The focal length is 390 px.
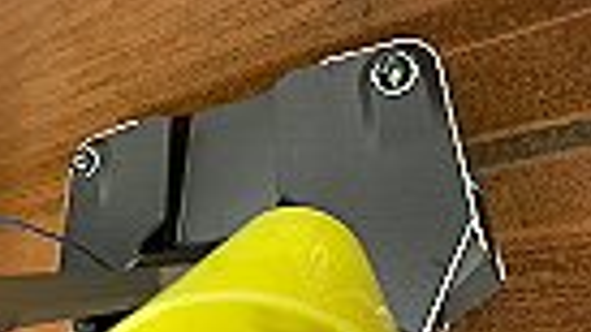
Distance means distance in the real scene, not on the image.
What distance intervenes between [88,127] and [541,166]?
1.012 meters

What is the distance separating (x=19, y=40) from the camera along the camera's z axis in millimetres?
1224

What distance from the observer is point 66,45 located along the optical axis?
1110 millimetres

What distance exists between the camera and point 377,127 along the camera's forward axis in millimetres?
482

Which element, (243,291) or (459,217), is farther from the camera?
(459,217)

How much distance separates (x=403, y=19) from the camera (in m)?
0.717

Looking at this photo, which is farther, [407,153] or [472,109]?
[472,109]

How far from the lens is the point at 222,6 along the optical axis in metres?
0.901

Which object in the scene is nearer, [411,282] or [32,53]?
[411,282]

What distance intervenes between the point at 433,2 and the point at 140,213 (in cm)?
62.6

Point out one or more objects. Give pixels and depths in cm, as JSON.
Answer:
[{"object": "orange bowl", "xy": [269, 299], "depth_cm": 9.5}]

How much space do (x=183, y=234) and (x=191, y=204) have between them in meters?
0.049

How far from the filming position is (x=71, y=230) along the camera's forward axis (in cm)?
67.8

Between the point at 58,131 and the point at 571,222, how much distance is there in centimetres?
119.3

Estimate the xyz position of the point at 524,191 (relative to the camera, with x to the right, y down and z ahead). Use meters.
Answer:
(0.363, 0.041, 0.601)

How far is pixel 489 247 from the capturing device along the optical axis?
426mm

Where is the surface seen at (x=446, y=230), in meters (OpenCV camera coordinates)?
(0.162, 0.069, 0.409)

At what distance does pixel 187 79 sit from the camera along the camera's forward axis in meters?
0.913
